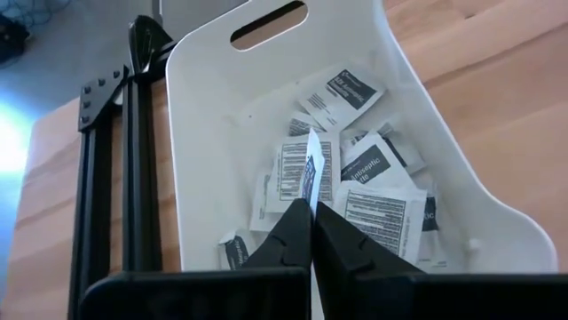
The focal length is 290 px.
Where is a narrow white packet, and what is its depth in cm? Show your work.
Position in the image: (335, 101)
Edge pixels: (315, 117), (369, 74)
Size in the image = √((369 − 315)² + (117 − 74)²) = 69 px
True size ≈ 5.2 cm
Depth = focal length × true size ÷ size in the image = 290 × 5.2 ÷ 69 = 21.9 cm
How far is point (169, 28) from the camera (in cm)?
175.8
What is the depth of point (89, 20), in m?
2.143
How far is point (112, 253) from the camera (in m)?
0.250
